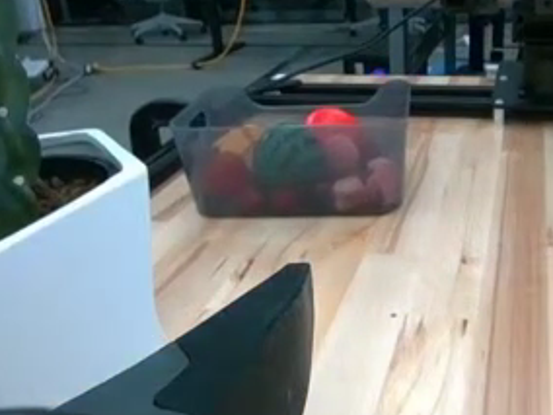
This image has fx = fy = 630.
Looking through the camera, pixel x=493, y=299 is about 0.396 meters away.
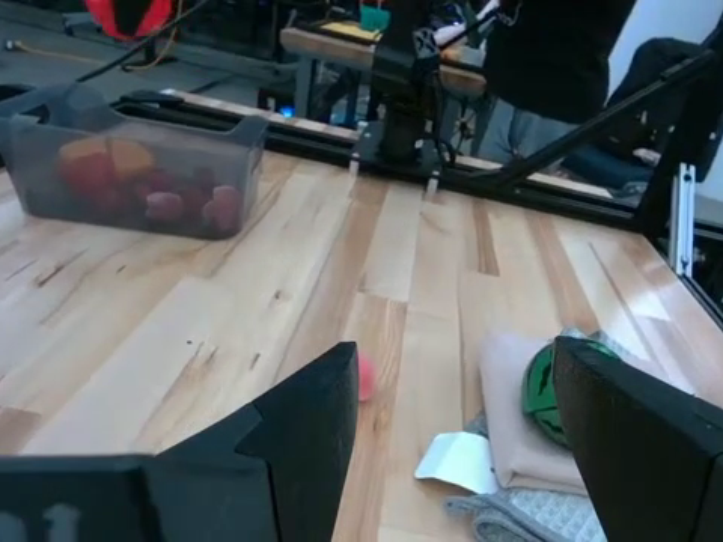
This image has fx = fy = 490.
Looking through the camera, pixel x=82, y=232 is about 0.423 meters away.
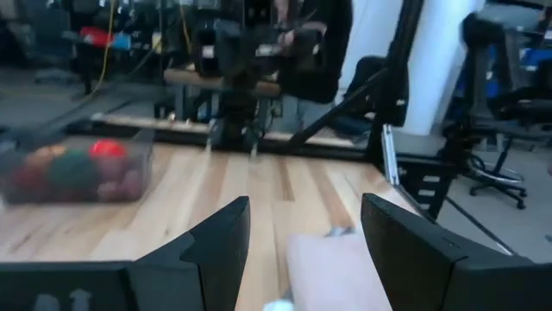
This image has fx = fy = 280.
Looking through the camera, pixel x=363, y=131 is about 2.468 meters away.
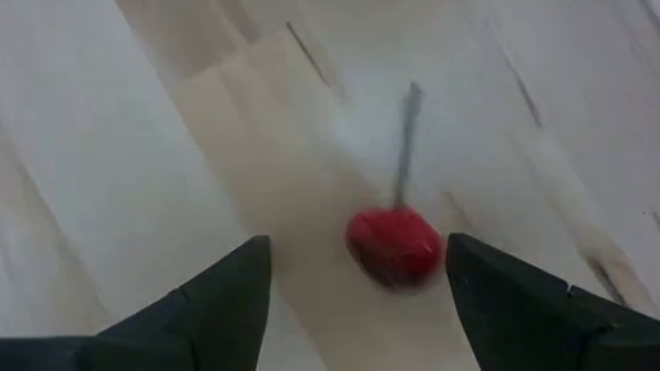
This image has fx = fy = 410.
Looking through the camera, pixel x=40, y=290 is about 0.110 meters away.
